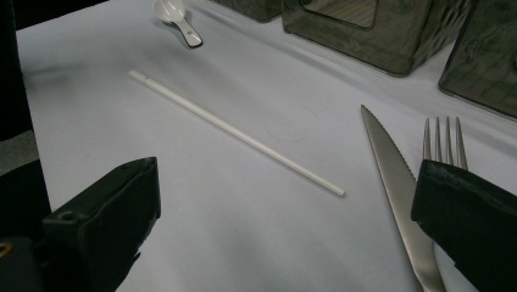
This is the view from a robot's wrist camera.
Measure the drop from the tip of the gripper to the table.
around 5.7 cm
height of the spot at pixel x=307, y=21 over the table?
around 2.1 cm
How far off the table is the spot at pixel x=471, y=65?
around 2.5 cm
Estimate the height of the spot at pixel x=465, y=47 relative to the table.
around 3.5 cm
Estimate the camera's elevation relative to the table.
around 14.9 cm
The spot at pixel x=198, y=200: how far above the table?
around 0.0 cm
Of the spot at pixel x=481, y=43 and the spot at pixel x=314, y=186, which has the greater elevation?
the spot at pixel x=481, y=43
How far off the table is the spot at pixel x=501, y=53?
around 3.7 cm
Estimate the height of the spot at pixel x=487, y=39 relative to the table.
around 4.3 cm
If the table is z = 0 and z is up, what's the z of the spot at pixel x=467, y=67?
around 2.3 cm
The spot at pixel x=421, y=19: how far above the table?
around 4.6 cm
